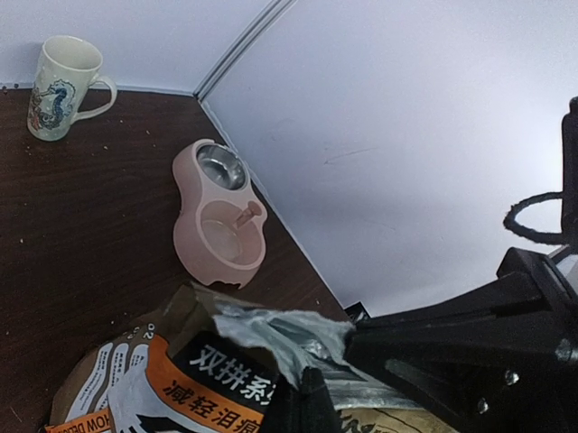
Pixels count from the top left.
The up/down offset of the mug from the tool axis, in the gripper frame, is 14.1 centimetres up.
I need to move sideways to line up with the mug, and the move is 30.9 centimetres left.
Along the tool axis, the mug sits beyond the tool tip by 25.8 centimetres.
